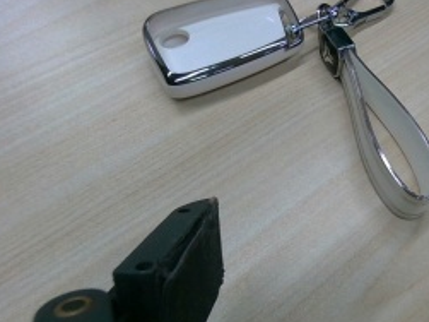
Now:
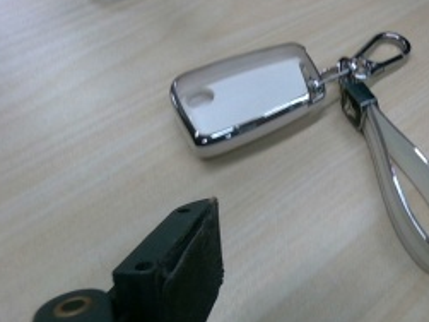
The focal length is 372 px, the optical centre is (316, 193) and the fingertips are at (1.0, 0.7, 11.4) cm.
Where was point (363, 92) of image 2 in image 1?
[342, 37]
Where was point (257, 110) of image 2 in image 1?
[233, 52]
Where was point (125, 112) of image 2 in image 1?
[97, 52]
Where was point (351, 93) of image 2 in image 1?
[329, 39]
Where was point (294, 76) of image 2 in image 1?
[273, 21]
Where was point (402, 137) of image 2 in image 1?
[381, 86]
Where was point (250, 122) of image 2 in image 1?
[226, 63]
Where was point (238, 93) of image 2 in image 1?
[214, 35]
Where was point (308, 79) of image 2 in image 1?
[287, 25]
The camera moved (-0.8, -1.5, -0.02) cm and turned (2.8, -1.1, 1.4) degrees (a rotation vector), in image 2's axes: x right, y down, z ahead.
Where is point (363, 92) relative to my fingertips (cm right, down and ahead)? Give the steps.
Same point in image 1: (342, 37)
Lens distortion: small
Without the rotation = (342, 37) rotated by (-2.8, 1.1, -1.4) degrees = (345, 57)
Parallax in y = 57 − 92 = -35 px
Pixels from centre = 57 − 193 = -136 px
Depth = (focal length × move down − pixels from centre × move ahead) ÷ parallax = (372 × (-1.5) − (-136) × (-0.02)) ÷ (-35) = (-558 − 2.72) ÷ (-35) = -560.72 ÷ (-35) = 16.0 cm
Right of the camera = (x − centre x) × depth ÷ focal length = (363 − 316) × 16.0 ÷ 372 = 2.0 cm
Down from the camera = (y − centre y) × depth ÷ focal length = (92 − 193) × 16.0 ÷ 372 = -4.3 cm
Offset = (right, down, depth) − fingertips = (2.0, -4.3, 16.0) − (1.0, 0.7, 11.4) = (1.0, -5.0, 4.6) cm
Between the fingers? no
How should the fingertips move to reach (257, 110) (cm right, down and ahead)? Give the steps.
Same point in image 1: (233, 52)
Lens distortion: small
Without the rotation = (233, 52) rotated by (-2.8, 1.1, -1.4) degrees = (239, 75)
Parallax in y = 75 − 110 = -35 px
Pixels from centre = 75 − 193 = -118 px
Depth = (focal length × move down − pixels from centre × move ahead) ÷ parallax = (372 × (-1.5) − (-118) × (-0.02)) ÷ (-35) = (-558 − 2.36) ÷ (-35) = -560.36 ÷ (-35) = 16.0 cm
Right of the camera = (x − centre x) × depth ÷ focal length = (257 − 316) × 16.0 ÷ 372 = -2.5 cm
Down from the camera = (y − centre y) × depth ÷ focal length = (110 − 193) × 16.0 ÷ 372 = -3.6 cm
Offset = (right, down, depth) − fingertips = (-2.5, -3.6, 16.0) − (1.0, 0.7, 11.4) = (-3.5, -4.3, 4.6) cm
Between the fingers? no
